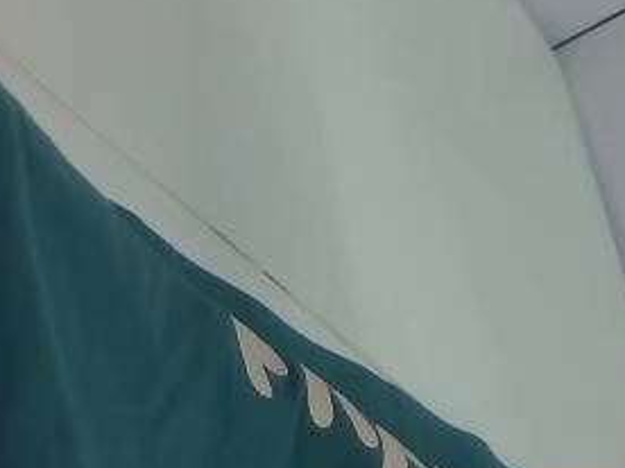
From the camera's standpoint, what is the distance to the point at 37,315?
0.859ft

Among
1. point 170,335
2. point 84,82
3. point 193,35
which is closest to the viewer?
point 170,335

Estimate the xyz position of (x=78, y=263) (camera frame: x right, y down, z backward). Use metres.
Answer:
(-0.051, 0.006, -0.300)

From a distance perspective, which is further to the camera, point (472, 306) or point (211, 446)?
point (472, 306)

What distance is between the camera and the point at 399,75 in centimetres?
75.7

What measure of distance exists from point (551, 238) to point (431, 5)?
170 millimetres

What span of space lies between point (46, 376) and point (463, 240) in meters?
0.484

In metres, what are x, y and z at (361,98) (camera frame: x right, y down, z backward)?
(0.023, -0.065, -0.673)

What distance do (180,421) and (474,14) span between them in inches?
27.81

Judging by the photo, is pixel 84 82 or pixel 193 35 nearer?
pixel 84 82

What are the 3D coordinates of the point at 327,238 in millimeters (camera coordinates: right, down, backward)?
(6, 2, -548)

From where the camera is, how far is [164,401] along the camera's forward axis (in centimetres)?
34.1

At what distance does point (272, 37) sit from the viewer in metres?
0.600

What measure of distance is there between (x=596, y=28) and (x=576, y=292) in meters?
0.389

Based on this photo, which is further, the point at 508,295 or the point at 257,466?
the point at 508,295

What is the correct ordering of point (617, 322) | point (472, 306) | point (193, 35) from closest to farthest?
1. point (193, 35)
2. point (472, 306)
3. point (617, 322)

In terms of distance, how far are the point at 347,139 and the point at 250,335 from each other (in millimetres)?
246

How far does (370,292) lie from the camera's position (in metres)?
0.566

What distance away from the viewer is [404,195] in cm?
66.9

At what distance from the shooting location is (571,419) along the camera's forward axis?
2.514 feet

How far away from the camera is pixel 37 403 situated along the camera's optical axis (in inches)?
9.99

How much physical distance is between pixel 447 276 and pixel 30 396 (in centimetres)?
43.5

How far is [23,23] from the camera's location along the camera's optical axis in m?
0.404
